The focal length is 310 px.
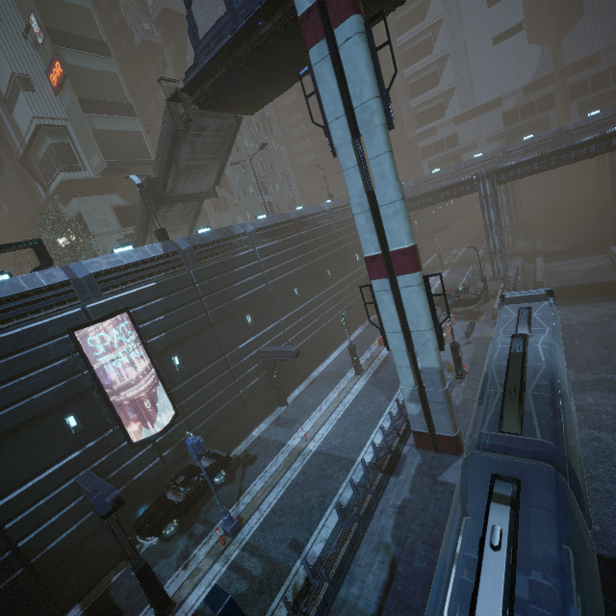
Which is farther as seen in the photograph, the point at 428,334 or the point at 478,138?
the point at 478,138

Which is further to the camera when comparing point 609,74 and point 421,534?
point 609,74

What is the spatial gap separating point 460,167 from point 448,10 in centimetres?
3844

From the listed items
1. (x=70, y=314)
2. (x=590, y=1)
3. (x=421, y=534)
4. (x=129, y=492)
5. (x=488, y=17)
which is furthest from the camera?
(x=488, y=17)

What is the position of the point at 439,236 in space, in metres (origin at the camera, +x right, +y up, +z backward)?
(27.49, 15.00, -64.44)

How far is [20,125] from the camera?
31766 millimetres

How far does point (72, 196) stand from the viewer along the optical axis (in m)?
34.9

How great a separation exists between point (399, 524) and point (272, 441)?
32.0ft

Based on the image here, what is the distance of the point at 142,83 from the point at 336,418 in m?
58.0

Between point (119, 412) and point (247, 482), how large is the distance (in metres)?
7.81

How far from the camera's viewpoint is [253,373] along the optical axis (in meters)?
22.3

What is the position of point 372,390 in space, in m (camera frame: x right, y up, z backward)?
(4.58, -5.89, -22.06)

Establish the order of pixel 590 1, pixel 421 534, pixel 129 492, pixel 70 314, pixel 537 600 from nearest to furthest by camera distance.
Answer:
pixel 537 600, pixel 421 534, pixel 70 314, pixel 129 492, pixel 590 1

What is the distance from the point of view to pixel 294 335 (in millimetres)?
26328

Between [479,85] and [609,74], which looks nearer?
[609,74]

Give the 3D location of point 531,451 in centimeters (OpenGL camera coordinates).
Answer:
(726, -467, -999)

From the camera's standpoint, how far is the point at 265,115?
47.0 metres

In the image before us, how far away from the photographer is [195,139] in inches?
792

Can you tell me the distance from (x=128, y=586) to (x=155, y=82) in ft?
193

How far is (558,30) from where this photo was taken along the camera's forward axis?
72125 millimetres

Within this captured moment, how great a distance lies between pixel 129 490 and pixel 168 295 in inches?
406

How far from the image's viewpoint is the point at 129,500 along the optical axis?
50.8 feet

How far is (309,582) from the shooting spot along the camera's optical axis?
11.4m
